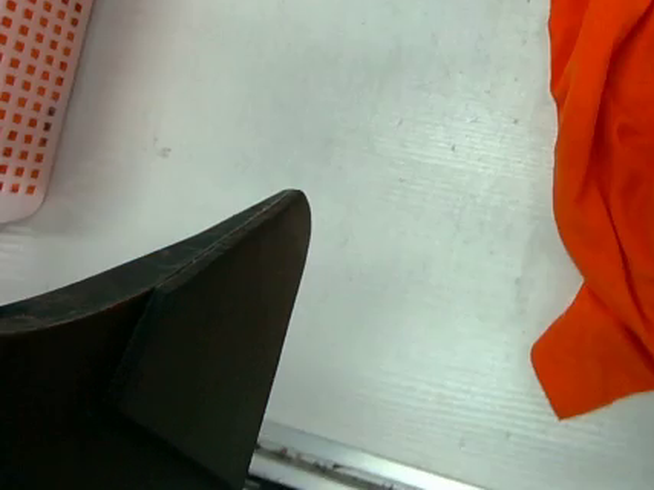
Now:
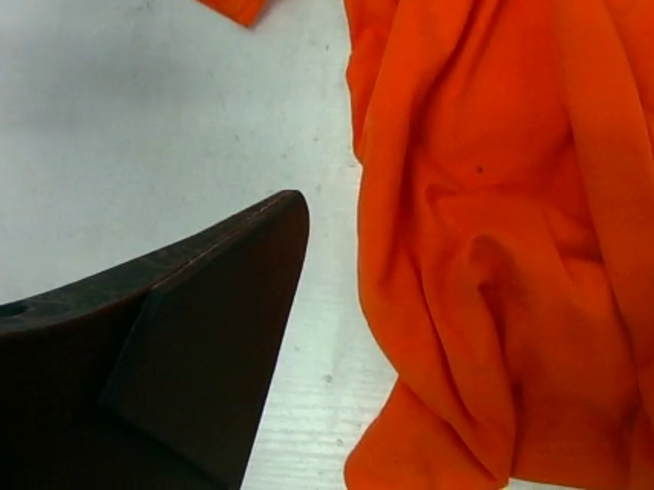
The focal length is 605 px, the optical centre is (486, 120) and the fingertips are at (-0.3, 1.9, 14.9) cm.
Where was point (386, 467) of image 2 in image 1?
[568, 354]
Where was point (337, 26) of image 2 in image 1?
out of view
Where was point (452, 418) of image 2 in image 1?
[631, 321]
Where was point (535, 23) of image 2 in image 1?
out of view
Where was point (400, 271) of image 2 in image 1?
[591, 195]
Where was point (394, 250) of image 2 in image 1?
[586, 176]
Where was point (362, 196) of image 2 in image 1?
[561, 131]
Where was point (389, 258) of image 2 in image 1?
[582, 182]
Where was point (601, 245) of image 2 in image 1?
out of view
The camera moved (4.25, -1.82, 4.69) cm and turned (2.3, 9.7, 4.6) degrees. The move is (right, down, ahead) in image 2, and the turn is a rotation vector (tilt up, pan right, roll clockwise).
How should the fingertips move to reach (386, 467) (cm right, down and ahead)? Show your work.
Match in image 1: (568, 354)
Lens distortion: small
Without the rotation = (568, 354) rotated by (-2.3, -9.7, -4.6) degrees = (485, 376)
Shift in x = 485 − 386 = 99 px
Pixels from centre = 485 − 486 = -1 px
Depth = (focal length × move right − pixels from centre × move ahead) / shift = (605 × 4.25 − (-1) × 4.69) / 99 = (2571.25 − (-4.69)) / 99 = 2575.94 / 99 = 26.0 cm
Right of the camera ≈ -4.4 cm
Down from the camera ≈ 15.1 cm
From the fingertips = (right, down, depth) − fingertips = (-4.4, 15.1, 26.0) − (-0.3, 1.9, 14.9) = (-4.1, 13.2, 11.1) cm
Between the fingers? no
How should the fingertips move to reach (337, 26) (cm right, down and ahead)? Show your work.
Match in image 1: out of view, so can't triangulate
Depth ≈ 32.1 cm
Right of the camera = (x − centre x) × depth / focal length = (337 − 486) × 32.1 / 605 = -7.9 cm
Down from the camera = (y − centre y) × depth / focal length = (26 − 120) × 32.1 / 605 = -5.0 cm
From the fingertips = (right, down, depth) − fingertips = (-7.9, -5.0, 32.1) − (-0.3, 1.9, 14.9) = (-7.6, -6.9, 17.2) cm
Between the fingers? no
